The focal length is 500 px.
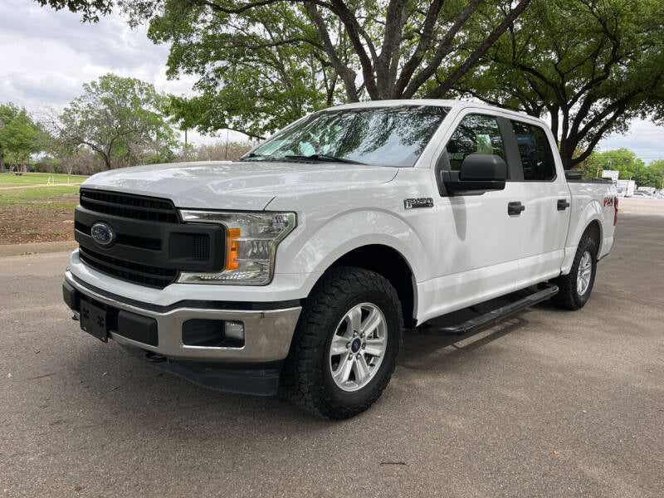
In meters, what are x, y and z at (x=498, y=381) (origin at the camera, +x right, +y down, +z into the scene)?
(1.18, 0.94, 3.54)

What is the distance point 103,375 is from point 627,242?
1300 cm

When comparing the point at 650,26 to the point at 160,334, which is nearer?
the point at 160,334

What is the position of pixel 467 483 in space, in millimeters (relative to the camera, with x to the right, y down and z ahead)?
(641, 1108, 2354)

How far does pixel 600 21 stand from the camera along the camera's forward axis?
636 inches

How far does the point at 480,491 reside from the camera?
7.53 ft

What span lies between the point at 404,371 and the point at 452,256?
93 cm

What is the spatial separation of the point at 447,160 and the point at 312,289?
1.45 metres

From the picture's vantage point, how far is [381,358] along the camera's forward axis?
3047 millimetres

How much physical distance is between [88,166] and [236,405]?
81.4 metres

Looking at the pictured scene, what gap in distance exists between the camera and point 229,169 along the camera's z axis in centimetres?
292

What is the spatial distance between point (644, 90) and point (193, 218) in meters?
20.4

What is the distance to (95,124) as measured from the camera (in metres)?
34.8

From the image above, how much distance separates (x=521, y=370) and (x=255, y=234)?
2457 millimetres

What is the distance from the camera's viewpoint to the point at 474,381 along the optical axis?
353cm

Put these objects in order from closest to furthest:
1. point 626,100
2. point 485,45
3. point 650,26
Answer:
1. point 485,45
2. point 650,26
3. point 626,100

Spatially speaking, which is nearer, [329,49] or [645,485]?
[645,485]

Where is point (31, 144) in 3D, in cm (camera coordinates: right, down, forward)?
(-4204, -1455, 6956)

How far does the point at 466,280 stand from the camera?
142 inches

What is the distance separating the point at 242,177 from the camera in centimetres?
257

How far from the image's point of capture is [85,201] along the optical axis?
121 inches

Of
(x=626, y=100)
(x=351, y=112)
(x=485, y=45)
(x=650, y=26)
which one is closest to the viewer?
(x=351, y=112)
